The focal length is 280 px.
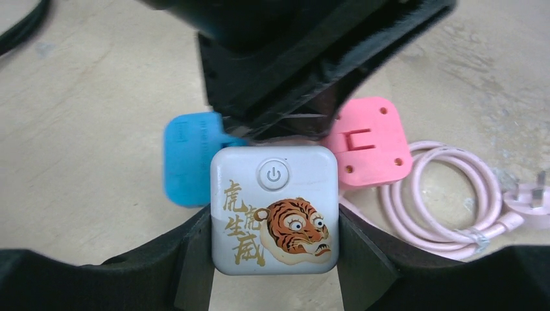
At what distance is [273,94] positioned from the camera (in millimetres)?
115

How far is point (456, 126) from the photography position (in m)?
0.25

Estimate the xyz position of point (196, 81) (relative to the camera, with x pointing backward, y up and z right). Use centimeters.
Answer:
(-25.5, 7.1, -7.6)

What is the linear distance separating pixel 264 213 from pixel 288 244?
0.02 meters

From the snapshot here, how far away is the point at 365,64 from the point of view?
11.5cm

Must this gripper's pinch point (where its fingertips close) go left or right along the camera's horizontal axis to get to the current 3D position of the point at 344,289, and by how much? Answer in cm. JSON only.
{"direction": "right", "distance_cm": 3.0}

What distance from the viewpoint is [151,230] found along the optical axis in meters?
0.22

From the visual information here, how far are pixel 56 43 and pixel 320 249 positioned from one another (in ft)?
1.00

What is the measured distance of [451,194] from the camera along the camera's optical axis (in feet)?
0.78

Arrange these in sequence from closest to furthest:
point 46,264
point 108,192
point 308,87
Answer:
1. point 46,264
2. point 308,87
3. point 108,192

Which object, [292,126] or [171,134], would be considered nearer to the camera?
[292,126]

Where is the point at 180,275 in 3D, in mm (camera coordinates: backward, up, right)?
(-88, -37, -31)

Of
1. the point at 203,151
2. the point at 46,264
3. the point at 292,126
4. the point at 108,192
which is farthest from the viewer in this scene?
the point at 108,192

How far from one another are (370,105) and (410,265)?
15.8cm

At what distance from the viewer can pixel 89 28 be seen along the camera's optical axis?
0.27 m

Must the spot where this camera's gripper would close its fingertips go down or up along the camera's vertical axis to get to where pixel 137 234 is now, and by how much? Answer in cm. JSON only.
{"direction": "down", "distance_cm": 3.3}

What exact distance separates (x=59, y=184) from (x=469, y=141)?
0.35 meters

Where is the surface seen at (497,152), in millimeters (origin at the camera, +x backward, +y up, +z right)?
(-247, 6, 193)

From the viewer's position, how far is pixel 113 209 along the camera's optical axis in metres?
0.22

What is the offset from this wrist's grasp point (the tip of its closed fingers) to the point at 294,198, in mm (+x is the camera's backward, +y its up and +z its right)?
(27, 9, 8)

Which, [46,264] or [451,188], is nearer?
[46,264]

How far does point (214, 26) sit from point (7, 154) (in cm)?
25.2

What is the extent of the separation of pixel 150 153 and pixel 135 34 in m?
0.12

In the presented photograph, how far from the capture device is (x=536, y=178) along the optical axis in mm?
243

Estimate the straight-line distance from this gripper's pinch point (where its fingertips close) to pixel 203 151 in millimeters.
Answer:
68

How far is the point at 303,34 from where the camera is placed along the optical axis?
9.0cm

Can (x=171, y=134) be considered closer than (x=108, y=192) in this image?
Yes
